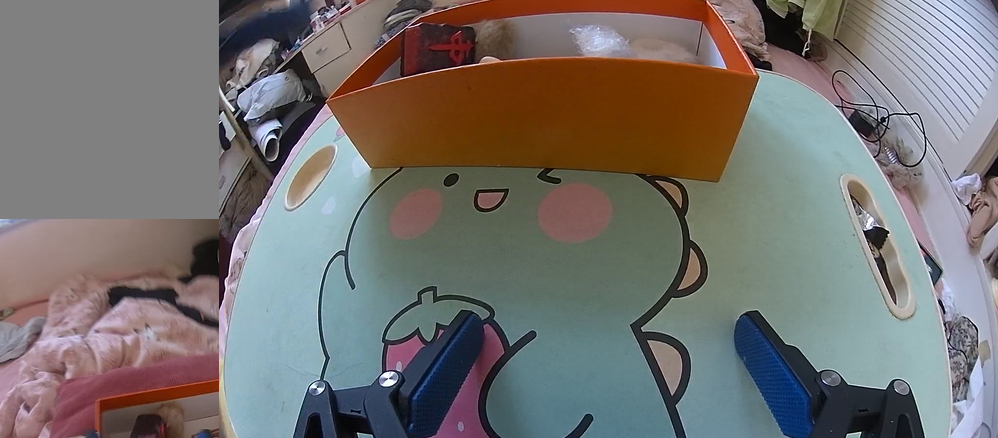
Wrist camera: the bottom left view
> Which object has the greater depth, the rumpled quilt at (135,327) or the spot at pixel (90,249)?
The spot at pixel (90,249).
> Which object has the greater depth, the spot at pixel (11,340) or the spot at pixel (83,281)?
The spot at pixel (83,281).
> Which object has the greater depth, the spot at pixel (163,294) or the spot at pixel (54,227)?
The spot at pixel (54,227).
> Which object has the greater depth, the spot at pixel (112,277) or the spot at pixel (101,355)?
The spot at pixel (112,277).
> How far is the spot at pixel (54,227) from the rumpled quilt at (135,327)?
96.3 cm.
